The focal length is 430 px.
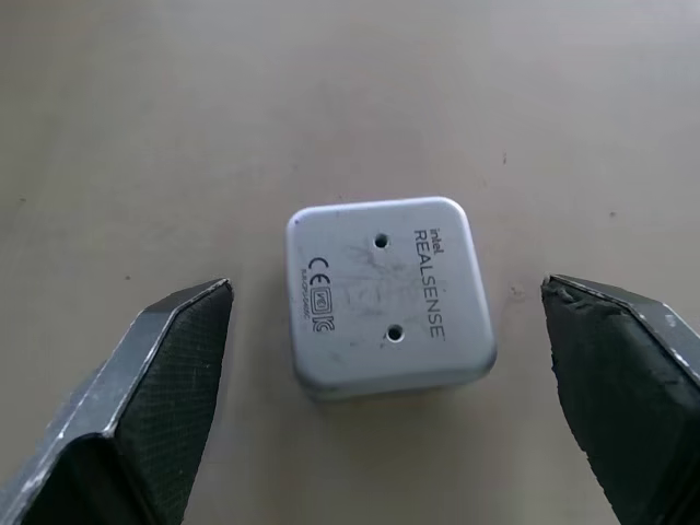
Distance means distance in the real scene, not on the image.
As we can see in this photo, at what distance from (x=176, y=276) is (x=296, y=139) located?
5.7cm

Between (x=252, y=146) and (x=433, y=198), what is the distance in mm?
65

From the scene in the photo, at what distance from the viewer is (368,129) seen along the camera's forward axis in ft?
0.457

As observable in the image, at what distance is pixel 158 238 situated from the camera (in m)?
0.122

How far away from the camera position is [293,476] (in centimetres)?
9.2

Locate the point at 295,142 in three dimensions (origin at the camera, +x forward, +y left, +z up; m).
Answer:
(0.138, 0.015, 0.037)

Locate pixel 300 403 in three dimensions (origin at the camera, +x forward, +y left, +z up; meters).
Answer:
(0.100, 0.010, -0.034)

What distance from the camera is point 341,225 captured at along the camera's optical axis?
98 mm

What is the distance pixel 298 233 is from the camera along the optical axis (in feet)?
0.318

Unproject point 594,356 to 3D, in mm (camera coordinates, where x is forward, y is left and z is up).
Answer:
(77, -45, -18)

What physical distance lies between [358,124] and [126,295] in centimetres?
8.6

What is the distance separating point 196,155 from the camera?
5.28 inches

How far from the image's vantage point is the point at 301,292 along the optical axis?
9.2cm

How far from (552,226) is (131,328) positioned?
4.39 inches

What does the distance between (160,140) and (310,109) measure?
49 millimetres

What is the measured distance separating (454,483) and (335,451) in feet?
0.087

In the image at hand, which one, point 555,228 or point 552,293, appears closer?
point 552,293

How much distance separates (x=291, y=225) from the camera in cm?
9.8

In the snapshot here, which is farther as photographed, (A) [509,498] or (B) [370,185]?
(B) [370,185]

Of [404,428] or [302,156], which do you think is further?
[302,156]

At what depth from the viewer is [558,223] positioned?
12.5cm
